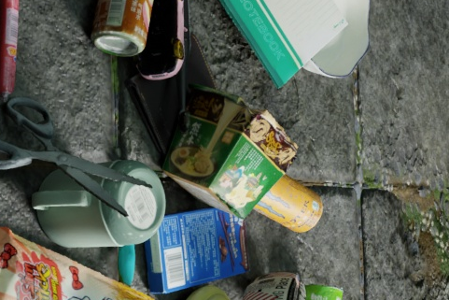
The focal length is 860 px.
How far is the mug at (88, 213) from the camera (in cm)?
82.3
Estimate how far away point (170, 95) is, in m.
0.972
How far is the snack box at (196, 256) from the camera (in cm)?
99.0
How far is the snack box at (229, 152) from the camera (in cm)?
96.5
